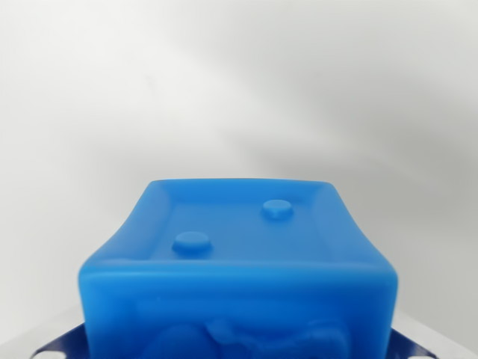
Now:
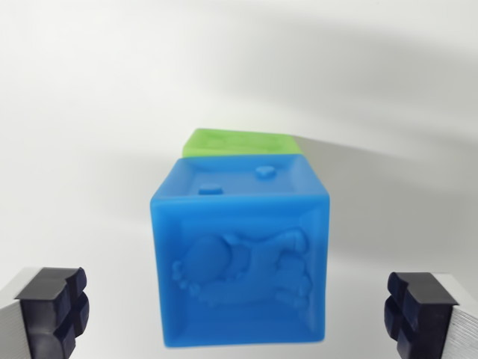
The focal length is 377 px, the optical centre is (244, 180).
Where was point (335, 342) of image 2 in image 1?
out of view
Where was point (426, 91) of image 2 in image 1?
out of view
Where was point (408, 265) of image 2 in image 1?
out of view
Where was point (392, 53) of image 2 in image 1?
out of view
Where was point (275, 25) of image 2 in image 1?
out of view
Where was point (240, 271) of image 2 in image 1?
out of view
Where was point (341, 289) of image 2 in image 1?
out of view
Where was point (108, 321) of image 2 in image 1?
out of view
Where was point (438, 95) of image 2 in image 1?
out of view
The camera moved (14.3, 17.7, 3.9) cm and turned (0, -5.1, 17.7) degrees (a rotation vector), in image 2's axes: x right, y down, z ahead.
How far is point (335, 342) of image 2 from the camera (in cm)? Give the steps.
Same point in image 1: out of view, so can't triangulate
Depth by eye ≈ 24.2 cm
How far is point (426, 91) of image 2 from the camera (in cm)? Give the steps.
Same point in image 1: out of view, so can't triangulate
Depth by eye ≈ 19.8 cm
